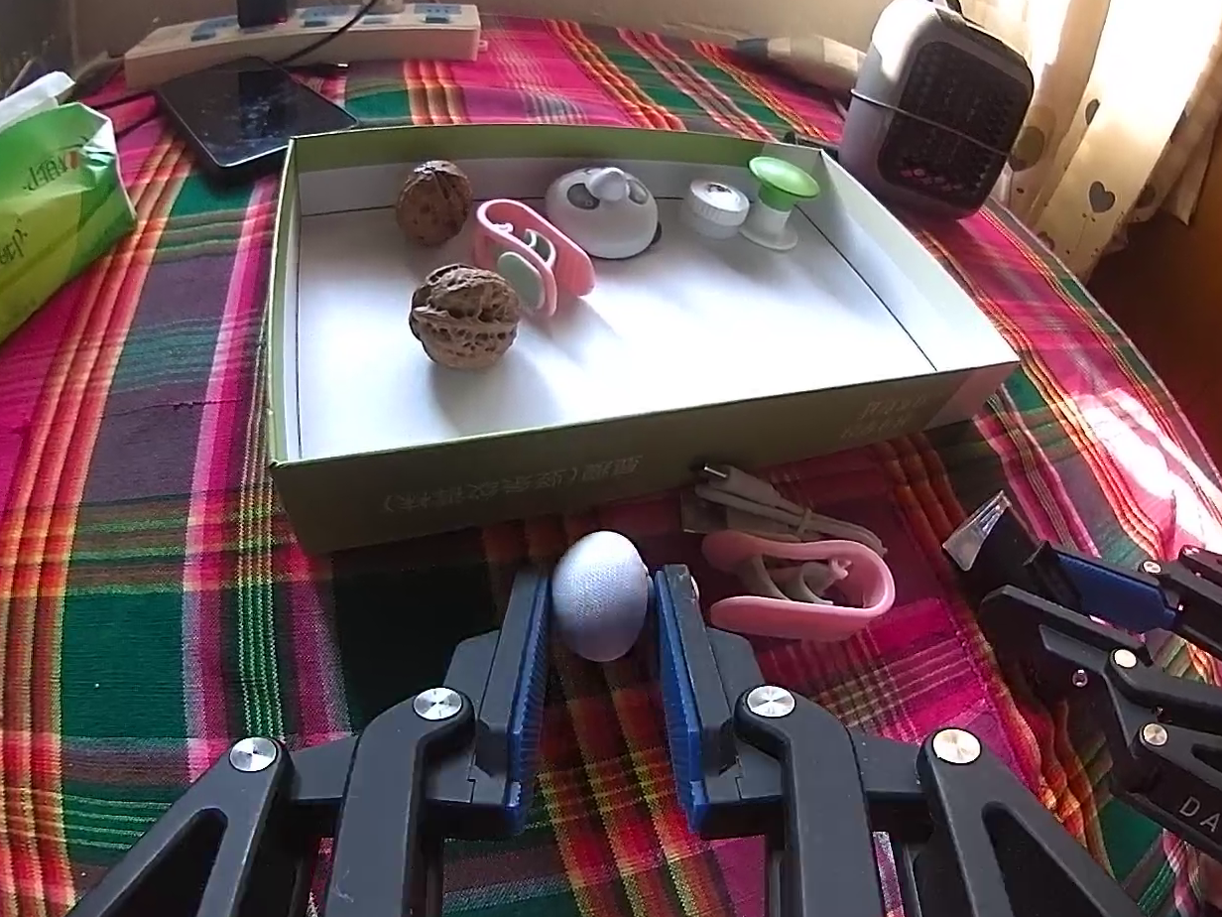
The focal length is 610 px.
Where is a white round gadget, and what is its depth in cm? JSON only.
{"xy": [602, 577], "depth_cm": 11.3}
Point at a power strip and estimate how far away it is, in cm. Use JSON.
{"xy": [427, 30], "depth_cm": 32.0}
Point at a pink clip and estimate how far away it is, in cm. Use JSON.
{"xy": [856, 577], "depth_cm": 14.2}
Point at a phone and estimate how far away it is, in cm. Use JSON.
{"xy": [239, 115], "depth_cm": 23.6}
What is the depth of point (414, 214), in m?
0.19
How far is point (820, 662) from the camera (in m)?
0.14
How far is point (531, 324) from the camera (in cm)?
19.1
